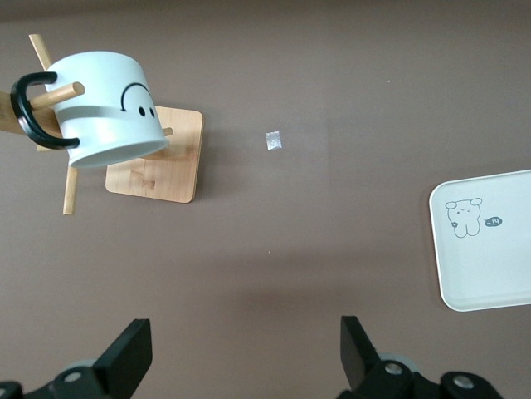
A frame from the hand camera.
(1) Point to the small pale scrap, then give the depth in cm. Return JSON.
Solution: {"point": [273, 141], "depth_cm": 55.0}
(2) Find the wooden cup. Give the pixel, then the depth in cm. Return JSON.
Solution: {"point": null, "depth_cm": null}
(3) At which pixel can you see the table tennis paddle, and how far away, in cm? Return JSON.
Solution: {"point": null, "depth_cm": null}
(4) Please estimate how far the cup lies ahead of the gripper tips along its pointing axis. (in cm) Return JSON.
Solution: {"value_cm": 12.9}
